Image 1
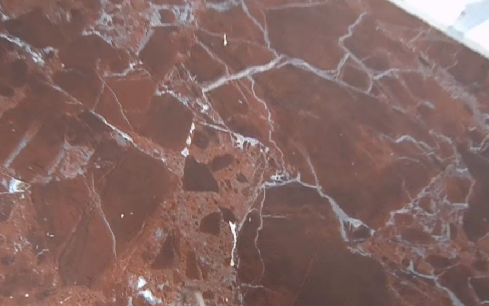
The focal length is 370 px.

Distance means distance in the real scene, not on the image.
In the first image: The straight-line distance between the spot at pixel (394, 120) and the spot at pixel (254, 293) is 17.7 centimetres.
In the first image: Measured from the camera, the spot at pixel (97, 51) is 30.3 centimetres away.
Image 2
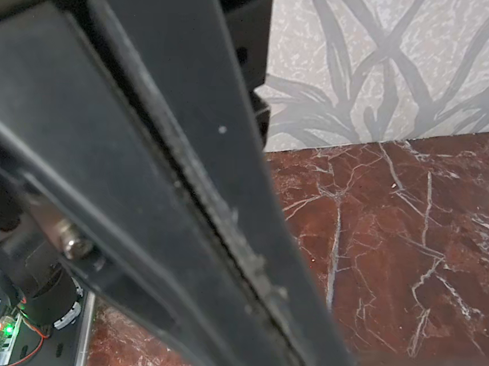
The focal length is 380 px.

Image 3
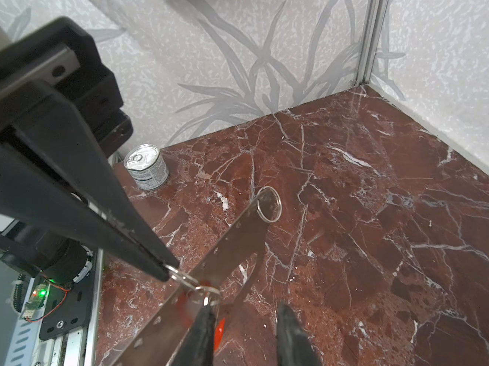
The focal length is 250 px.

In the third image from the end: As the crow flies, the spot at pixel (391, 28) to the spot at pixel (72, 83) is 30.0 centimetres.
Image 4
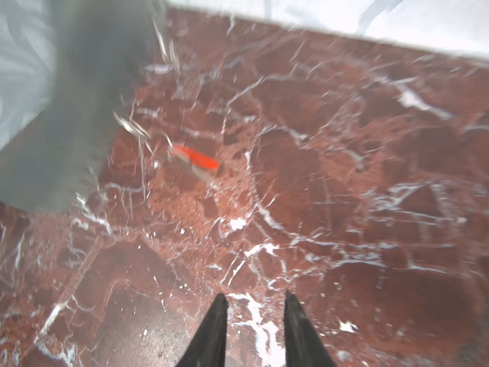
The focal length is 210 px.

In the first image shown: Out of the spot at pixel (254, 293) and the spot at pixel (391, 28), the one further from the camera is the spot at pixel (391, 28).
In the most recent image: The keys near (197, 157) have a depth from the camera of 33.4 centimetres.
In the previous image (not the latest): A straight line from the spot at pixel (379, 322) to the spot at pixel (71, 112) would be 40.2 centimetres long.
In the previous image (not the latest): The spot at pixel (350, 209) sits 45.4 centimetres from the camera.
